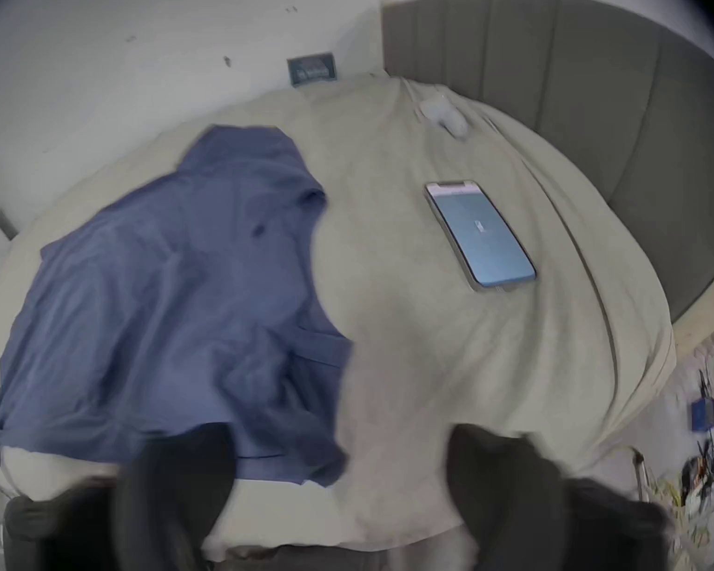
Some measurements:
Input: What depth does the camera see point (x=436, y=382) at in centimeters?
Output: 16.5 cm.
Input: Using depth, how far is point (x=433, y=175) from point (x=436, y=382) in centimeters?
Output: 24.4 cm.
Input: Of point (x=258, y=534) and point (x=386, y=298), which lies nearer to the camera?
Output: Point (x=258, y=534).
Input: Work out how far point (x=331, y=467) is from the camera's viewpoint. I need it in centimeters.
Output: 13.5 cm.
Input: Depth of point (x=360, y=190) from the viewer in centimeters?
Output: 29.0 cm.
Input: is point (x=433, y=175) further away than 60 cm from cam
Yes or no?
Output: No.
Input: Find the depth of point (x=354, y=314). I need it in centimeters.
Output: 20.0 cm.
